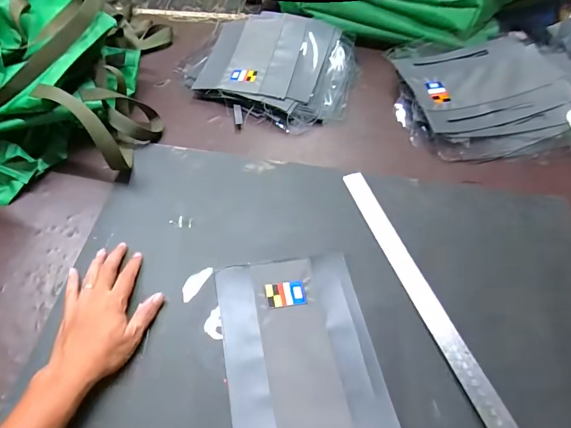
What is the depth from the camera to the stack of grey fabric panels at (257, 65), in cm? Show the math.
Edge pixels: (180, 69), (356, 69)
True size parallel to the image plane: about 34.0 cm
Size in pixels = 356 - 180 = 176 px
Focal length: about 380 px
Distance from the camera = focal length * true size / size in pixels = 380 * 34.0 / 176 = 73.4 cm
